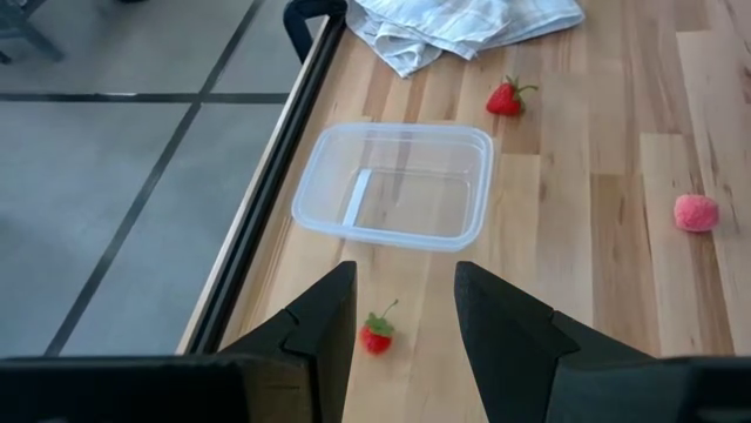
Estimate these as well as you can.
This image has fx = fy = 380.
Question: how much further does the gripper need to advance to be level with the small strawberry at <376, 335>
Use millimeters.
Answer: 166 millimeters forward.

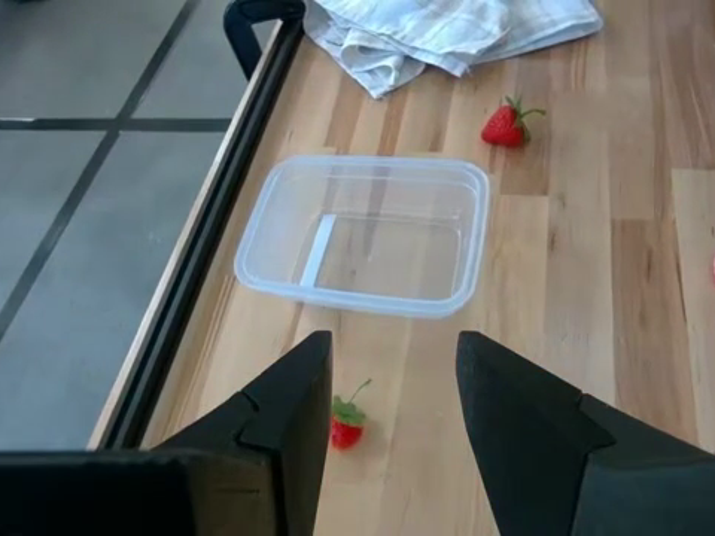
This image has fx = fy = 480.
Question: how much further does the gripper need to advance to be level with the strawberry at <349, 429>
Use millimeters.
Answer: 164 millimeters forward.

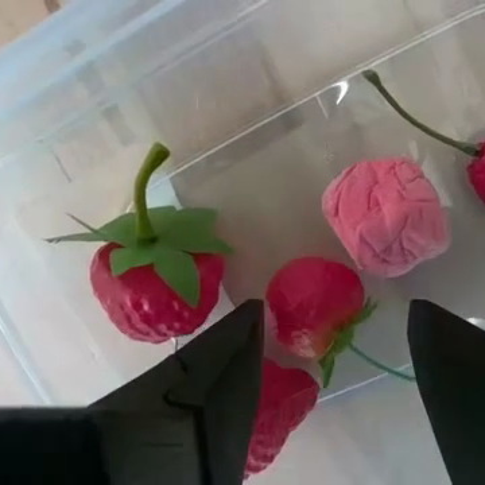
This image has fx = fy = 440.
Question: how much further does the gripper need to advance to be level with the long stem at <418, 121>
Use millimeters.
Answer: 25 millimeters forward.

